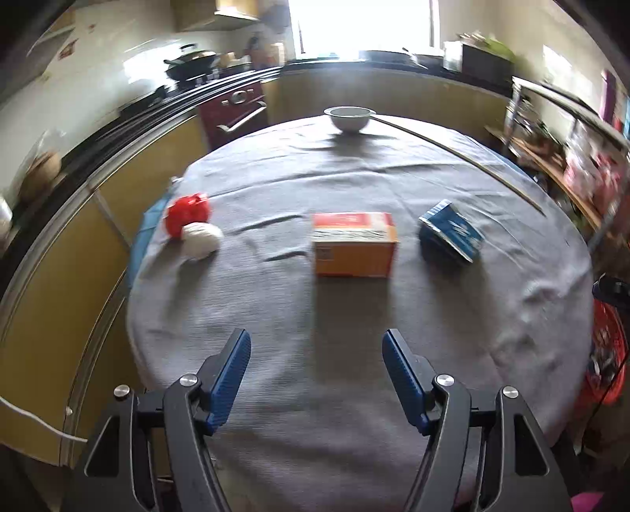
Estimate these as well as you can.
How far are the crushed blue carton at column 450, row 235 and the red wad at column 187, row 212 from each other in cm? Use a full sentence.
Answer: distance from the crushed blue carton at column 450, row 235 to the red wad at column 187, row 212 is roughly 33.9 cm
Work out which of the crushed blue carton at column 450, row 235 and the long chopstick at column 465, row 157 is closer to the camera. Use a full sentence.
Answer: Comparing how far the crushed blue carton at column 450, row 235 and the long chopstick at column 465, row 157 are from the camera, the nearer is the crushed blue carton.
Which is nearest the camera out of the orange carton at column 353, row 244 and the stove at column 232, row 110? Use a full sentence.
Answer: Of the orange carton at column 353, row 244 and the stove at column 232, row 110, nearest the camera position is the orange carton.
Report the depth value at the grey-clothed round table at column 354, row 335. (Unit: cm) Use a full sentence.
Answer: The scene depth at the grey-clothed round table at column 354, row 335 is 20.9 cm.
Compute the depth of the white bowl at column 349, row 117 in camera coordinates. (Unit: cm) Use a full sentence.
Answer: The estimated depth of the white bowl at column 349, row 117 from the camera is 47.1 cm.
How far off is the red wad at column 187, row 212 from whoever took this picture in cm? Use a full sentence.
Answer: The red wad at column 187, row 212 lies at roughly 30.5 cm from the camera.
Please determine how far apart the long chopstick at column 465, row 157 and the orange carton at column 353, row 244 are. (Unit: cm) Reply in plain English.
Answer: Straight-line distance, the long chopstick at column 465, row 157 to the orange carton at column 353, row 244: 43.8 cm.
